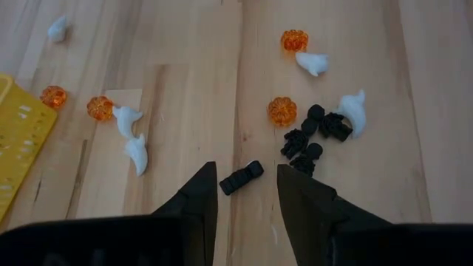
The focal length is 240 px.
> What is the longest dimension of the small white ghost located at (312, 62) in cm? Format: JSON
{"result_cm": 2.3}
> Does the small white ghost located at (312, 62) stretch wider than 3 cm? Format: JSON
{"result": false}
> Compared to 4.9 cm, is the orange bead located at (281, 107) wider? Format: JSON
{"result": false}
